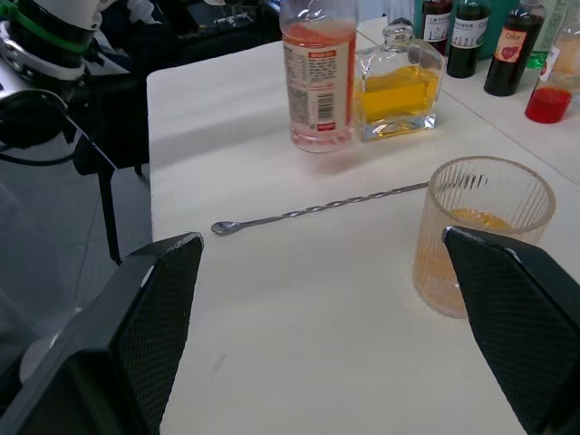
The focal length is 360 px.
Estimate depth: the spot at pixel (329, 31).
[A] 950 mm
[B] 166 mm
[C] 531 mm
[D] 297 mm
[D] 297 mm
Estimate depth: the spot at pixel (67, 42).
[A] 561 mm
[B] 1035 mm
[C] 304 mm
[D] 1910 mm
[C] 304 mm
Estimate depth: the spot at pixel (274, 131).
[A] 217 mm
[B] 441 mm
[B] 441 mm
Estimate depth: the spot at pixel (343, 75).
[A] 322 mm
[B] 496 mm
[A] 322 mm
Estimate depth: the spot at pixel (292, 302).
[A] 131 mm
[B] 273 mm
[B] 273 mm
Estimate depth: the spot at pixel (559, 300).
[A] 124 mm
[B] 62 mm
[B] 62 mm
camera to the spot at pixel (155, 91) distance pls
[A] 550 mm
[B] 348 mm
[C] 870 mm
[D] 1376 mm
[A] 550 mm
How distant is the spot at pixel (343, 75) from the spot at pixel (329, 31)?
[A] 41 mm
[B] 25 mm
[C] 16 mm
[A] 41 mm
